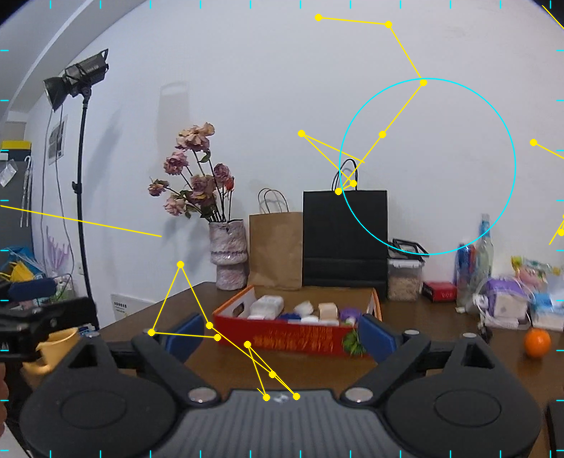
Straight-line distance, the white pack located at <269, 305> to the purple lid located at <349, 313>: 19.9 cm.
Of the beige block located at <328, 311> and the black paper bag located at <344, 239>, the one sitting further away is the black paper bag.
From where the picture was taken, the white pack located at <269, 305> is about 63.8 cm away.
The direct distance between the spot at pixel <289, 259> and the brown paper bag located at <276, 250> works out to 5.6 cm.
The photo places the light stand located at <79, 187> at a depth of 84.9 cm.
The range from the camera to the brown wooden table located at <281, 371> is 40.9 cm.
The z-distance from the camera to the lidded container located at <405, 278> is 71.1 cm.
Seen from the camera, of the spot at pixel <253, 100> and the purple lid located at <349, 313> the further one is the spot at pixel <253, 100>.
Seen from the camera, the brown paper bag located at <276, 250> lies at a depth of 87.5 cm.
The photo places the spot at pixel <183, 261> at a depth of 109.9 cm.
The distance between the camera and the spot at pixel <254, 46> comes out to 90.7 cm.
